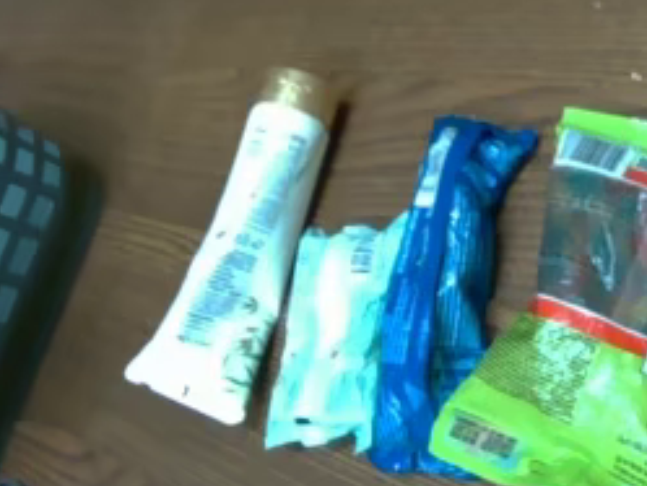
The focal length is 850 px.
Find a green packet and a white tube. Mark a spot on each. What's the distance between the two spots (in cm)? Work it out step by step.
Green packet: at (606, 409), depth ≈ 35.2 cm
White tube: at (198, 362), depth ≈ 48.4 cm
Gap across the image ≈ 20.9 cm
Depth gap = 48.4 - 35.2 = 13.2 cm
Distance = sqrt(gap across the image^2 + depth gap^2) = sqrt(20.9^2 + 13.2^2) = 24.7 cm
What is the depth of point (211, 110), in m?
0.619
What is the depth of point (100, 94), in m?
0.716
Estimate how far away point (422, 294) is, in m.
0.409
